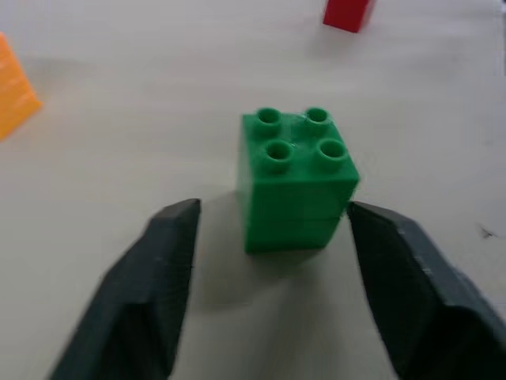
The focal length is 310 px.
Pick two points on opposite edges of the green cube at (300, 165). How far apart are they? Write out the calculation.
Real size ≈ 4.6 cm
Edges: (300, 114), (300, 249)
Size in pixels = 249 - 114 = 135 px
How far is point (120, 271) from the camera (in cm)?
6.6
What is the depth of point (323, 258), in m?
0.108
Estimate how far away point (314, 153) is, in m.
0.089
